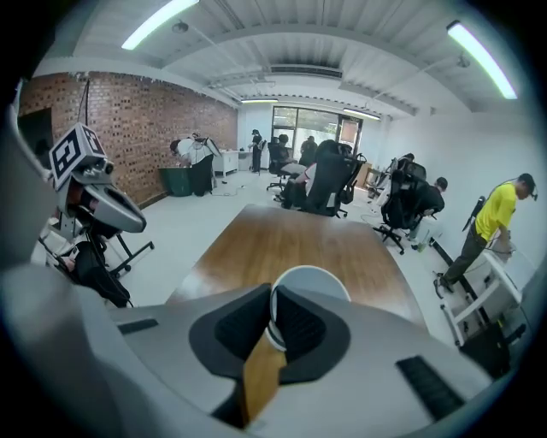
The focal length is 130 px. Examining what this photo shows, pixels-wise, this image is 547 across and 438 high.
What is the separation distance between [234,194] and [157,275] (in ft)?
6.834

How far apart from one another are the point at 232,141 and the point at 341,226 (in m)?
5.245

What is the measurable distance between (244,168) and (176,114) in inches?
116.41

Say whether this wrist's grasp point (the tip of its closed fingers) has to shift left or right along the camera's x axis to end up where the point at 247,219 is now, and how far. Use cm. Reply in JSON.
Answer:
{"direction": "left", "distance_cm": 9.0}

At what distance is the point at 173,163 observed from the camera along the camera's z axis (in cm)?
239.7

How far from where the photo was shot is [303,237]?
1.402 feet

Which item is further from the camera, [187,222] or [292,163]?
[292,163]

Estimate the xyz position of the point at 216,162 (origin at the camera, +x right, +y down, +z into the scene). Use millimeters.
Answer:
(-1729, -1676, 3648)

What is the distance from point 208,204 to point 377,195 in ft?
15.578

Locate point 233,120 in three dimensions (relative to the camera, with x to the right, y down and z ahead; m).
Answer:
(-1.484, -3.706, 4.157)

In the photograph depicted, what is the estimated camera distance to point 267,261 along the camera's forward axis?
328 mm

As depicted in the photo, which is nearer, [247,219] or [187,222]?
[247,219]

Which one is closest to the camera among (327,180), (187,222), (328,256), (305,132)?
(328,256)

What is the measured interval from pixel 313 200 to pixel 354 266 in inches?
40.73

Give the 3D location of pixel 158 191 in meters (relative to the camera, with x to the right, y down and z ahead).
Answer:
(-2.398, -0.546, 2.173)

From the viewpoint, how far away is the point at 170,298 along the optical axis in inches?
7.88

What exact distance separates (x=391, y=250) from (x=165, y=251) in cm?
294.7

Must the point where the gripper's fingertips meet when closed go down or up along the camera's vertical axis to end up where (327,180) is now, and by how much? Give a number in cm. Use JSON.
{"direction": "up", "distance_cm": 39.5}

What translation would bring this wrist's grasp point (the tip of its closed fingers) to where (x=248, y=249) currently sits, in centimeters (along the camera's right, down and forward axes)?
(-6.2, 3.8, 25.1)

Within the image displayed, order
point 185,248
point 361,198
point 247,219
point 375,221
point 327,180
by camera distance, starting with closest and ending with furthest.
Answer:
point 247,219 < point 327,180 < point 185,248 < point 375,221 < point 361,198

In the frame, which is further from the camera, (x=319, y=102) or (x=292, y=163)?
(x=319, y=102)

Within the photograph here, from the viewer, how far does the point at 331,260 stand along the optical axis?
1.121 feet

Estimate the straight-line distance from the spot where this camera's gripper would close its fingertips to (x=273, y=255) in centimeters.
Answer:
24.6

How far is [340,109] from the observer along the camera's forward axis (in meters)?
3.469

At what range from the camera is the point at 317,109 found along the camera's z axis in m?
3.777

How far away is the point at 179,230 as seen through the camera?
1.536 metres

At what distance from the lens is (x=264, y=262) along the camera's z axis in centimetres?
32.4
